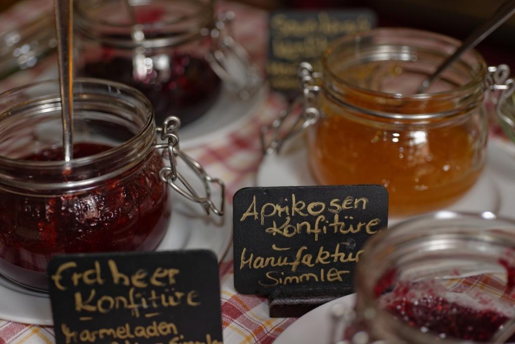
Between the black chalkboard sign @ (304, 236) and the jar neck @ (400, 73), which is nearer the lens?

The black chalkboard sign

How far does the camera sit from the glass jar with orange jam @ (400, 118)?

Approximately 49.4 centimeters

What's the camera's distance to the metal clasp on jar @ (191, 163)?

Approximately 50.9 centimeters

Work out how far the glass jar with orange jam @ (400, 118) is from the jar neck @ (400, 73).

Approximately 10.2 centimeters

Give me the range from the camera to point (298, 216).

Approximately 45.8 centimeters

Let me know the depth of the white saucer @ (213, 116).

Approximately 65.2 centimeters

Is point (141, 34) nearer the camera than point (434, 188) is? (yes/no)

No

